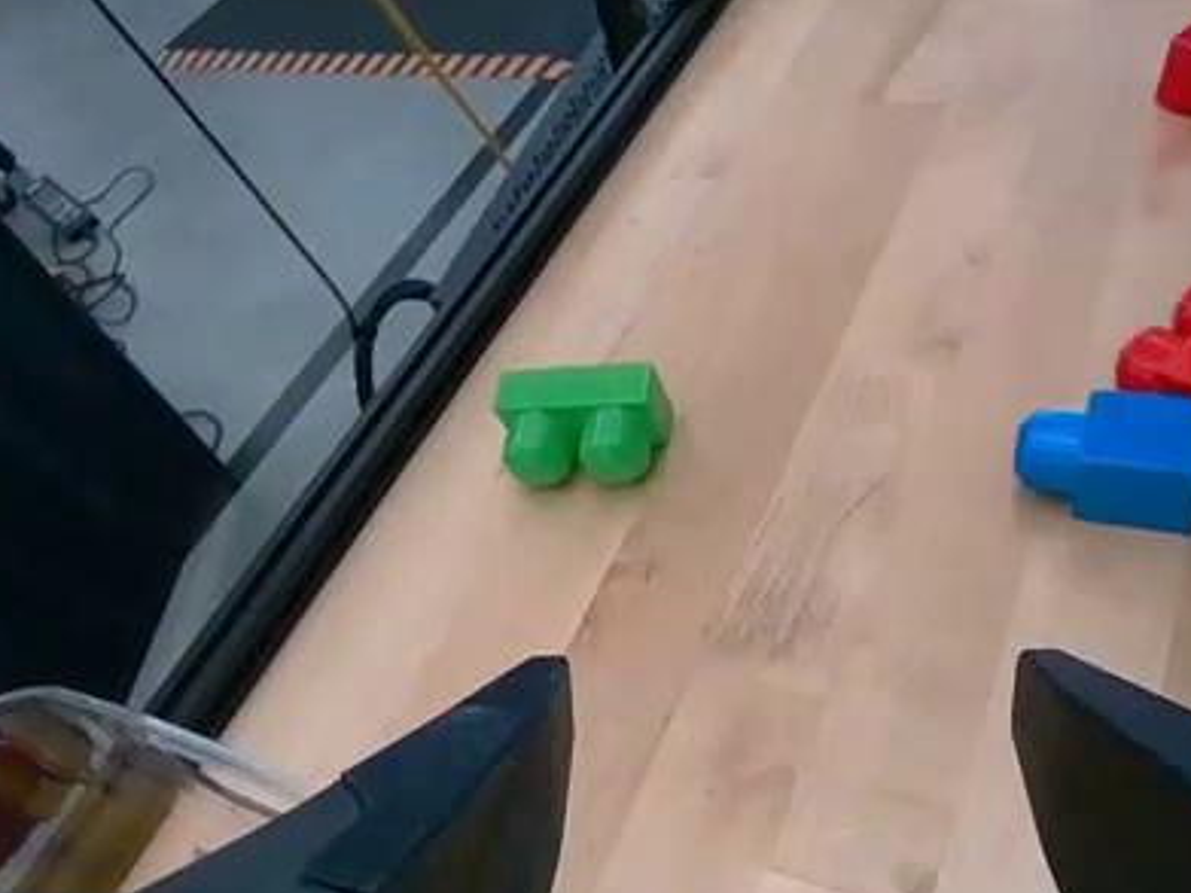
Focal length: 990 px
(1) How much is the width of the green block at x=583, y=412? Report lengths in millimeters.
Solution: 40 mm
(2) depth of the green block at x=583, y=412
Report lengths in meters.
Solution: 0.38 m
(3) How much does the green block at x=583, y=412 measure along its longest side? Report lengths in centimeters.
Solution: 6 cm
